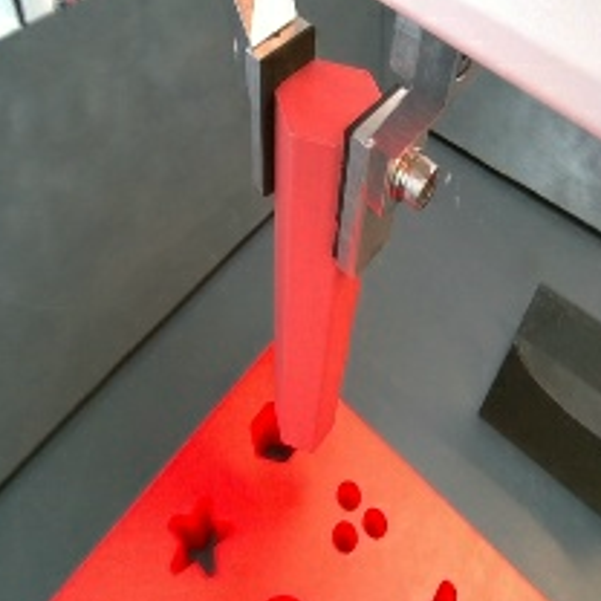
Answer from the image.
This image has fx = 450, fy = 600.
**Question:** How much farther into the scene does pixel (478, 151) lie than pixel (189, 241)?
**Answer:** 11.4 cm

**Question:** At what distance from the camera does pixel (183, 336) appear?
**Answer:** 40.2 cm

**Question:** Quick check: how far is pixel (183, 336) from pixel (180, 4)?
**Answer:** 22.7 cm

**Question:** I'd like the distance from the camera to pixel (564, 550).
**Answer:** 32.4 cm

**Question:** What's the distance from my viewpoint to pixel (189, 475)?
**Answer:** 29.0 cm

**Question:** From the camera's point of view, which is nearer: pixel (180, 4) or pixel (486, 88)?
**Answer:** pixel (180, 4)

